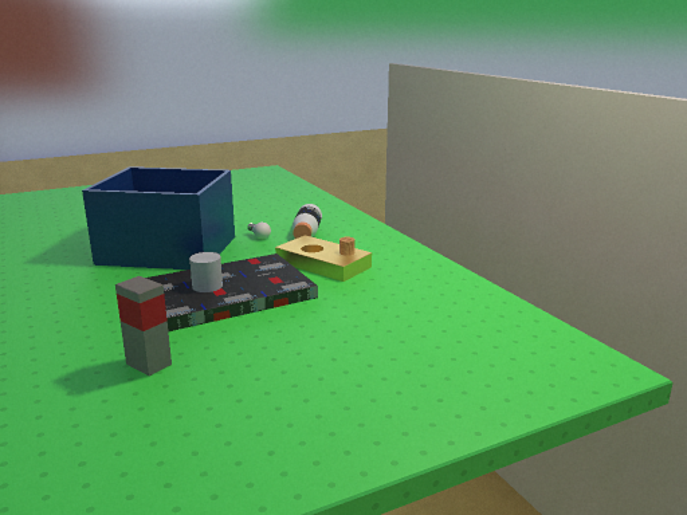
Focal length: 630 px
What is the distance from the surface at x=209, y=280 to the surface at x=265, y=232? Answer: 9.9 in.
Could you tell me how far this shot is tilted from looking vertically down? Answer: 69 degrees.
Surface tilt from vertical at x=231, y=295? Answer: 90 degrees.
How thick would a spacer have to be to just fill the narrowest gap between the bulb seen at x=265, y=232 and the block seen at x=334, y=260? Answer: 3.0 in.
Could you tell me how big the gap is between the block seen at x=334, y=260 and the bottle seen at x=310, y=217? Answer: 0.6 in.
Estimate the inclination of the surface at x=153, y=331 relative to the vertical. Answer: 0 degrees.
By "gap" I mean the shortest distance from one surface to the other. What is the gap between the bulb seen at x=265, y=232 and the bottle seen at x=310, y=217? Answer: 1.4 in.
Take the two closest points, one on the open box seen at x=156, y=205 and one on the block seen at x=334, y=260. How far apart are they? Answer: 3.7 in.
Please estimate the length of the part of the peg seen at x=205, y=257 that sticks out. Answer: 1.6 in.
